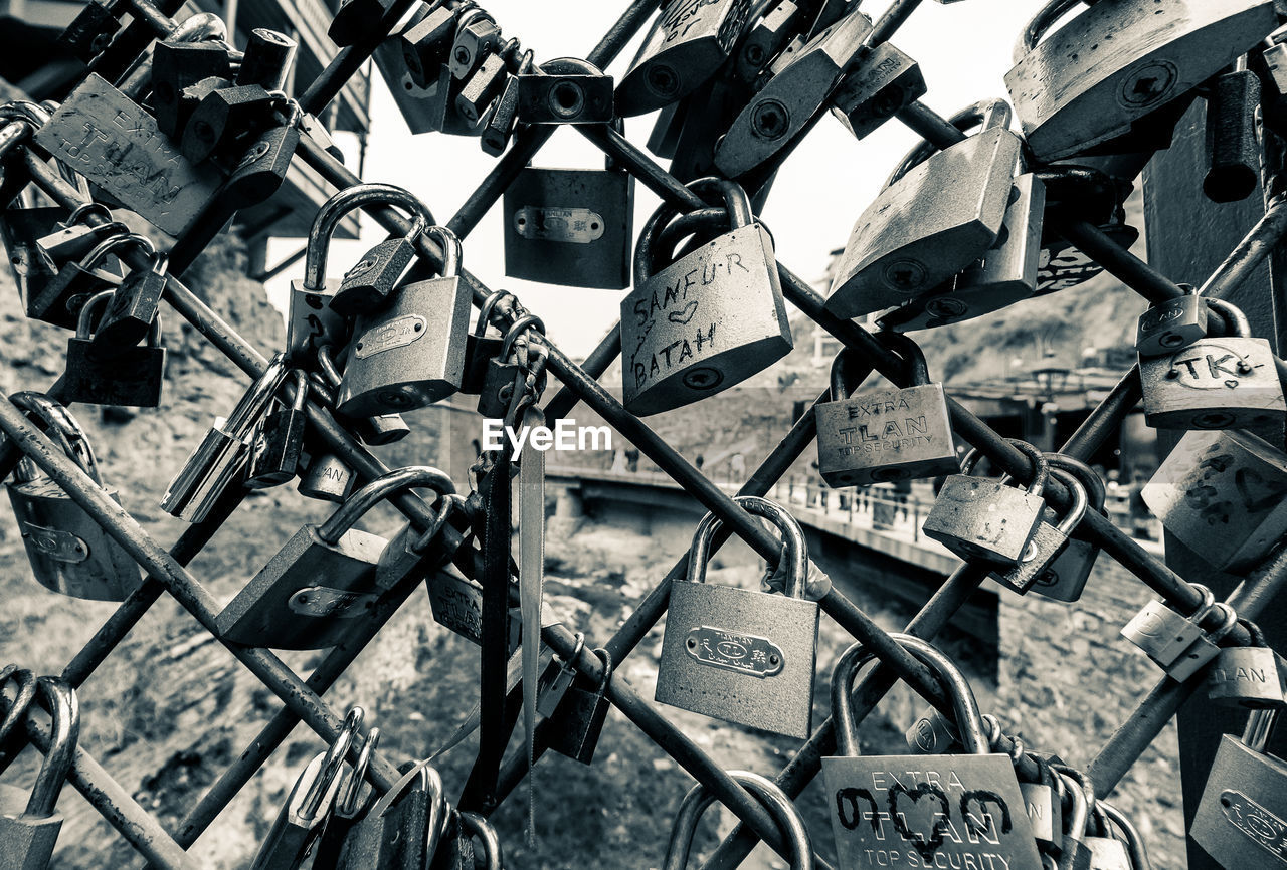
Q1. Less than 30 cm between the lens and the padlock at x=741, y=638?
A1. yep

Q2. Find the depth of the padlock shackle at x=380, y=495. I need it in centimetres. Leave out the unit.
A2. 23.6

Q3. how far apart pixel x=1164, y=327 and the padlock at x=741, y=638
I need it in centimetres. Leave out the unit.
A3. 18.4

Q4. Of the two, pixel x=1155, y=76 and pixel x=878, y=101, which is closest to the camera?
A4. pixel x=1155, y=76

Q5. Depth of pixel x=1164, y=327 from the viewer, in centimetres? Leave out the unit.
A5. 25.0

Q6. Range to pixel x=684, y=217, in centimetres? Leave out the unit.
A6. 24.8

